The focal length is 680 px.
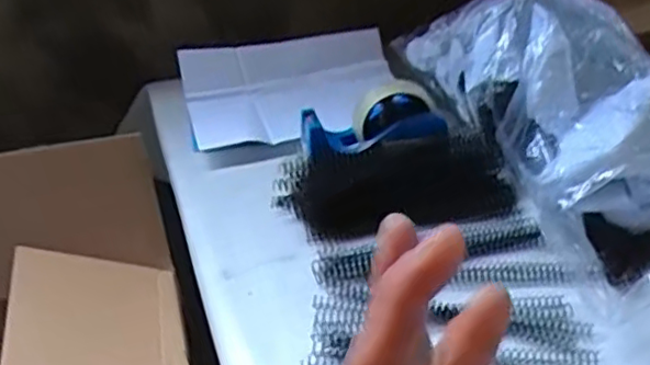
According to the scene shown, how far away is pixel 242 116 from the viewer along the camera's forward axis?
3.199ft

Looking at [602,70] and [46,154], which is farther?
[46,154]

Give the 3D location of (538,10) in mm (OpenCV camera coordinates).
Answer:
(221, -177, 699)

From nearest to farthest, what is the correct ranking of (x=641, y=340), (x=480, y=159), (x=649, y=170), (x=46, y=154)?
1. (x=641, y=340)
2. (x=649, y=170)
3. (x=480, y=159)
4. (x=46, y=154)

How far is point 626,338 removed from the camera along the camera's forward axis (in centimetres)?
51.7

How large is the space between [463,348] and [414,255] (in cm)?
2.8

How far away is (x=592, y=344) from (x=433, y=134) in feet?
0.94

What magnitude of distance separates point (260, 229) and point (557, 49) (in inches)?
13.40

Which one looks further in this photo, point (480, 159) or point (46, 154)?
point (46, 154)

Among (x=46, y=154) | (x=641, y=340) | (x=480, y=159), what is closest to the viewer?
(x=641, y=340)

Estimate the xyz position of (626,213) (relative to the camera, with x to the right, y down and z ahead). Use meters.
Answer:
(0.285, 0.028, 0.614)

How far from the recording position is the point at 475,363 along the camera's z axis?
0.525ft

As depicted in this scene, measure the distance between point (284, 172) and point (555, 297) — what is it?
299 mm

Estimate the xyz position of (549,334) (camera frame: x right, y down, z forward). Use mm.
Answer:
(188, 127, 541)

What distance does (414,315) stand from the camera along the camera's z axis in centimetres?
17.9

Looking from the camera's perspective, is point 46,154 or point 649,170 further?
point 46,154

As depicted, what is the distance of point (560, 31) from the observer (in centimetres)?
64.7

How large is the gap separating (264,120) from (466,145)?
1.157 feet

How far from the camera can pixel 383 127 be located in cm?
72.7

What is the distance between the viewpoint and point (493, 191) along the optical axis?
27.92 inches

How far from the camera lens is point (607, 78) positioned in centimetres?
61.0

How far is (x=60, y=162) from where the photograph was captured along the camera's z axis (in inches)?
32.07

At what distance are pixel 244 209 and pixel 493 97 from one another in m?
0.29
